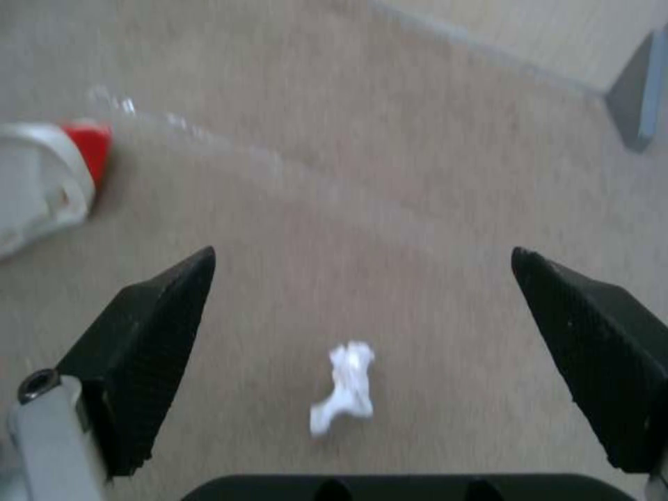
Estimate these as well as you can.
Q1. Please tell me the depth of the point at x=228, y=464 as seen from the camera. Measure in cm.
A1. ~28.8 cm

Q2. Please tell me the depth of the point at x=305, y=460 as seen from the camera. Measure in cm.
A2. ~30.2 cm

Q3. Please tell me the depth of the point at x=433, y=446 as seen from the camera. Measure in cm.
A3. ~32.8 cm

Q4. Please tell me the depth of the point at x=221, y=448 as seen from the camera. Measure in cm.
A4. ~29.3 cm

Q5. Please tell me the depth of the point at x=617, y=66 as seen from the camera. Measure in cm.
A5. ~62.3 cm

